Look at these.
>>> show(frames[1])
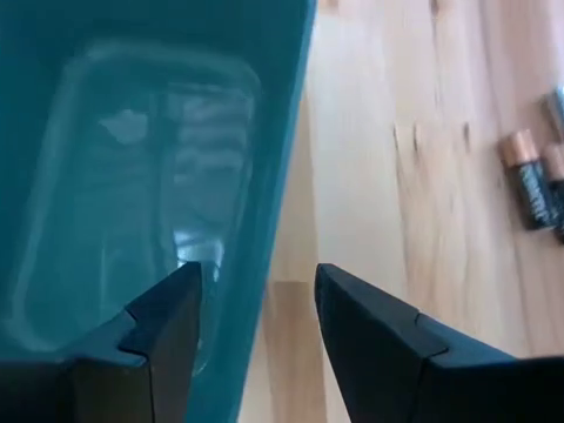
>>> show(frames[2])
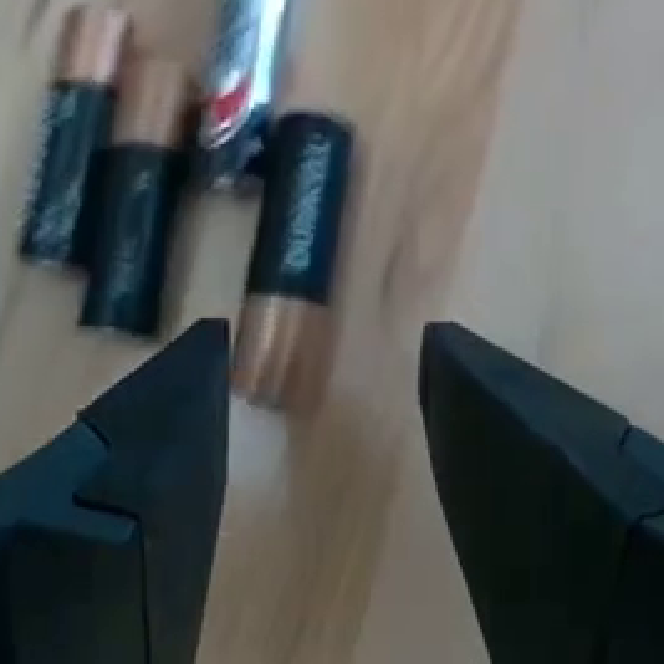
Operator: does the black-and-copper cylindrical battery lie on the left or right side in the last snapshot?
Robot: left
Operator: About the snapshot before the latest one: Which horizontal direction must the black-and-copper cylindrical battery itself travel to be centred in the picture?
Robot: left
